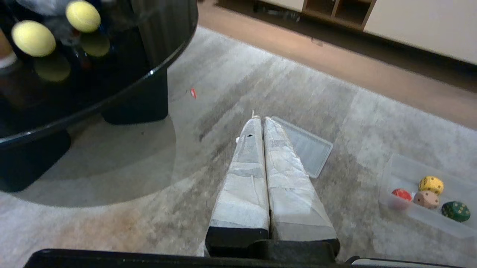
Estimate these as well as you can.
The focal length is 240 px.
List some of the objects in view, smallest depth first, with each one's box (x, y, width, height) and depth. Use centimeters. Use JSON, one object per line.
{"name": "yellow ball", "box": [12, 20, 44, 37], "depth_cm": 46.5}
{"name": "yellow ball", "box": [66, 0, 35, 33], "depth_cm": 53.1}
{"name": "dark green die", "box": [441, 201, 30, 21], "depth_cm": 72.7}
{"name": "beige die", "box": [413, 191, 26, 18], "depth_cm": 74.6}
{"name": "small red object", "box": [391, 188, 21, 22], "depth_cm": 75.5}
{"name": "yellow die", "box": [419, 176, 25, 19], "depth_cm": 78.0}
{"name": "clear plastic container", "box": [379, 154, 98, 84], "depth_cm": 85.6}
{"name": "clear plastic container", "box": [272, 117, 61, 62], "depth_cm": 90.8}
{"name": "white wooden cabinet", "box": [364, 0, 113, 64], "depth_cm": 112.6}

